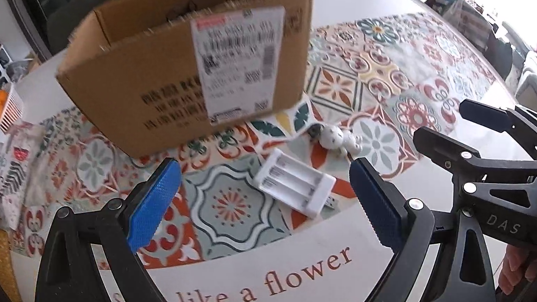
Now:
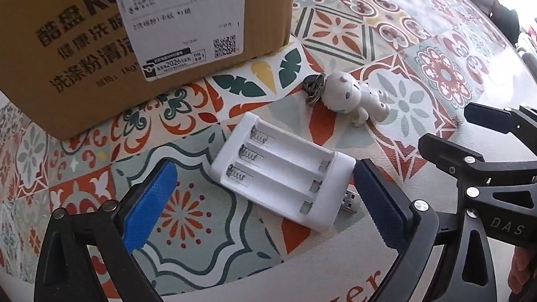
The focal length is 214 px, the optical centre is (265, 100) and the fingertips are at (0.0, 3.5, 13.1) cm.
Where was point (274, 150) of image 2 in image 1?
[290, 170]
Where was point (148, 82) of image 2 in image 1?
[211, 125]
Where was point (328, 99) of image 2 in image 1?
[323, 141]
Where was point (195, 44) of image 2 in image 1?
[244, 105]
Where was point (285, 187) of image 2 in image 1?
[294, 191]
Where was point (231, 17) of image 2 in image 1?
[267, 91]
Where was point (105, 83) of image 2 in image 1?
[183, 126]
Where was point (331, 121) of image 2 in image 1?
[324, 154]
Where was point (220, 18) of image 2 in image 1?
[260, 92]
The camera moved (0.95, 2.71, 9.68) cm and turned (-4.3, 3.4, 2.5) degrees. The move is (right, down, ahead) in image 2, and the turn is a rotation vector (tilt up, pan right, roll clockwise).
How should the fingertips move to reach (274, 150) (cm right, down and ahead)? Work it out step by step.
Same point in image 1: (290, 170)
Lens distortion: small
With the camera's turn undone = (290, 170) rotated by (4.3, -3.4, -2.5) degrees = (279, 151)
Parallax in x = 279 - 274 = 5 px, too small to triangulate
Depth: about 12.9 cm
Right of the camera = (x - centre x) * depth / focal length = (274 - 265) * 12.9 / 214 = 0.5 cm
Down from the camera = (y - centre y) * depth / focal length = (150 - 100) * 12.9 / 214 = 3.0 cm
Offset = (right, down, depth) - fingertips = (0.5, 3.0, 12.9) - (0.0, 3.5, 13.1) = (0.5, -0.5, -0.2) cm
If I closed now, would that point be between the fingertips? yes
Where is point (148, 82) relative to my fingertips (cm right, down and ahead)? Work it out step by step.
Same point in image 1: (211, 125)
Lens distortion: too large to triangulate
Depth: about 13.8 cm
Right of the camera: about -8.4 cm
Down from the camera: about -1.3 cm
Offset = (right, down, depth) - fingertips = (-8.4, -1.3, 13.8) - (0.0, 3.5, 13.1) = (-8.4, -4.8, 0.7) cm
If I closed now, would that point be between the fingertips? no
